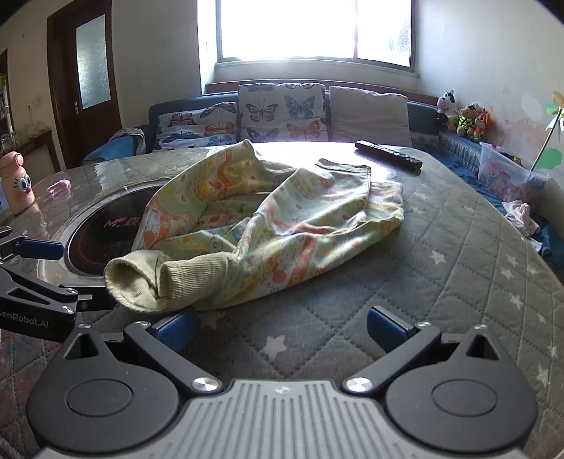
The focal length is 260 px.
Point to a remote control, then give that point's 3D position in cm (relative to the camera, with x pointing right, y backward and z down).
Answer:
[387, 154], at (22.8, -51.0, -19.5)

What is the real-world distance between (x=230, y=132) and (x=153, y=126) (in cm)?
62.0

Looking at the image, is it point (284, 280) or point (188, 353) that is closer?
point (188, 353)

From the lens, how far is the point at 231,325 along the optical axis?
0.648 ft

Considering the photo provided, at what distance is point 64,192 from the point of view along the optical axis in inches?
17.66

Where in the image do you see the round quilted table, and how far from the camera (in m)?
(458, 282), 0.224 m

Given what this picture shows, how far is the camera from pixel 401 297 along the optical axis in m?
0.214

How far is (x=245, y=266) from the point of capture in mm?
213

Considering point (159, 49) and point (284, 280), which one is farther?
point (159, 49)

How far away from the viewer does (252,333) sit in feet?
0.628

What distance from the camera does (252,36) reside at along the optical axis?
1.999m

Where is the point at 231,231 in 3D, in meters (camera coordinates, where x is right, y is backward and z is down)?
(-0.051, -0.257, -0.013)

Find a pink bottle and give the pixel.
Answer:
(17, 183)

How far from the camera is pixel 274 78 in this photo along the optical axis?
6.982 feet

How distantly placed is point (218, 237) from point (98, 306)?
0.413 feet

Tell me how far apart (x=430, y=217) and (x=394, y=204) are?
5.7cm

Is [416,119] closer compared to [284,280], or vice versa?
[284,280]

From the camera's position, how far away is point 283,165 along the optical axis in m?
0.355

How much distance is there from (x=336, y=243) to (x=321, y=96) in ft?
5.479

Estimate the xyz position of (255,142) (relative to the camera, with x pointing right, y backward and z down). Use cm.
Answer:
(-18.1, -165.9, -68.8)
